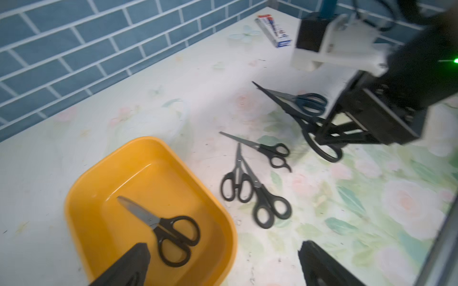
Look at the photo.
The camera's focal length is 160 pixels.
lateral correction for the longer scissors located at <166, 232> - Left
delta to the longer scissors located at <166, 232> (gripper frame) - Left by 9.1 centimetres; down by 13.1 centimetres; forward by 11.0 centimetres
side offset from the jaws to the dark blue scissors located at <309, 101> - Right by 19.8 centimetres
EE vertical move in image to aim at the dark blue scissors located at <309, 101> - Up
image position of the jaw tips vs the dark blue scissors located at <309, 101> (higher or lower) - Lower
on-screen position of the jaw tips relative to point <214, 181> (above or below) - Below
